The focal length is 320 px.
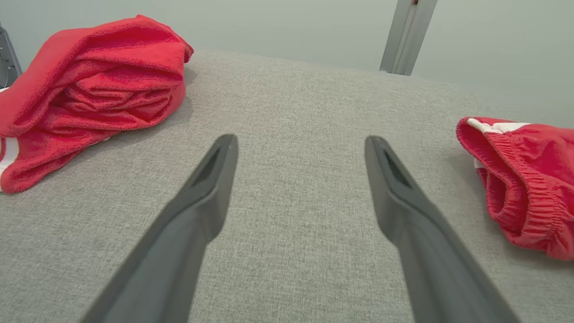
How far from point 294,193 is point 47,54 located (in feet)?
0.70

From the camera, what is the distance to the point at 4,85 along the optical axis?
33.28 inches

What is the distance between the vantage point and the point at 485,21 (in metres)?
0.64

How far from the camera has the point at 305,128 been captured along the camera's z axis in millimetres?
300

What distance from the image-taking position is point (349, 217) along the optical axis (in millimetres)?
228

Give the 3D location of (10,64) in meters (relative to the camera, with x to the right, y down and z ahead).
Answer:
(-0.749, -0.261, 0.818)

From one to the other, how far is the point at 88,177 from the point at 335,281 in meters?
0.19

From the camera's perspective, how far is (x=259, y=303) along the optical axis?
18.6cm

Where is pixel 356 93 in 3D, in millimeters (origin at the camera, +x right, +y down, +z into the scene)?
(82, -81, 368)

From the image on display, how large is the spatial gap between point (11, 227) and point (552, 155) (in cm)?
38.1

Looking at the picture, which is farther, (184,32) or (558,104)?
(184,32)

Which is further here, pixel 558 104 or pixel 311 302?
pixel 558 104

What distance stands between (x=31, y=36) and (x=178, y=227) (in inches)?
39.60

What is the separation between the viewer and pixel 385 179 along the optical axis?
8.7 centimetres

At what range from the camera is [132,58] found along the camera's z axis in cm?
24.1

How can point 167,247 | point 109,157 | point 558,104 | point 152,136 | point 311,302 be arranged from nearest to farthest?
point 167,247
point 311,302
point 109,157
point 152,136
point 558,104

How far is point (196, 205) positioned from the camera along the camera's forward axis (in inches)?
3.06

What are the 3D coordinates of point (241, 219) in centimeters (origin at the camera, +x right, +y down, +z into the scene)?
(-3.1, 3.9, 22.1)

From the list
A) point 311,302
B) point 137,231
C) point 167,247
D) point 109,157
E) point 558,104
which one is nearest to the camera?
point 167,247

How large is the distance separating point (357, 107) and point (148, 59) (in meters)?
0.21

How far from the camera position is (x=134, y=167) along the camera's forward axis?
0.25 m

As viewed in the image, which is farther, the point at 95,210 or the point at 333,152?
the point at 333,152

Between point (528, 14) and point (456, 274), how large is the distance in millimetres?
795
